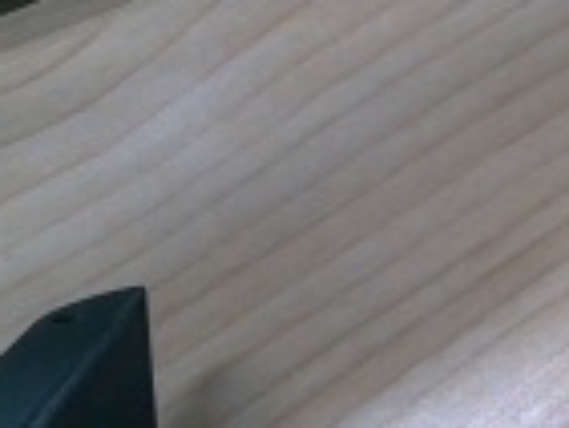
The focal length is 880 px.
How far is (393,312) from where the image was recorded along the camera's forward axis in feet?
0.375

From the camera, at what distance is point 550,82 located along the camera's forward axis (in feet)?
0.442

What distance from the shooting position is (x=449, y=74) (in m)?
0.137

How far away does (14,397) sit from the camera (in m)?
0.066

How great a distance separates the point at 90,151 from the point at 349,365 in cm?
5.1

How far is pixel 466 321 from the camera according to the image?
0.113m

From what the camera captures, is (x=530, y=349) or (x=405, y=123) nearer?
(x=530, y=349)

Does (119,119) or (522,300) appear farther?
(119,119)

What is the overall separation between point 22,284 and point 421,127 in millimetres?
61

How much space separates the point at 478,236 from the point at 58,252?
57 millimetres

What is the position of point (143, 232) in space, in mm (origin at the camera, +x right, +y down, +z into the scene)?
(-19, 3, 124)

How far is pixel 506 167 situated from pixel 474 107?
1.2 cm

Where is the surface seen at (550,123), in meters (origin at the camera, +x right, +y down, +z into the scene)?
(0.040, -0.014, 0.130)

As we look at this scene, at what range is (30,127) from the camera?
0.136 meters

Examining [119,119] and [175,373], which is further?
[119,119]

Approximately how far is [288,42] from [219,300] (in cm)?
4.7

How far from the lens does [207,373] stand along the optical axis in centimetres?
11.1

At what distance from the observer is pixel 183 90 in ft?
0.453

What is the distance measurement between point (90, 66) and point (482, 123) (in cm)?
6.1

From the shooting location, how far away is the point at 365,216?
12.3cm

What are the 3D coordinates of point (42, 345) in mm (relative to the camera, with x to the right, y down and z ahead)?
(-20, 11, 76)
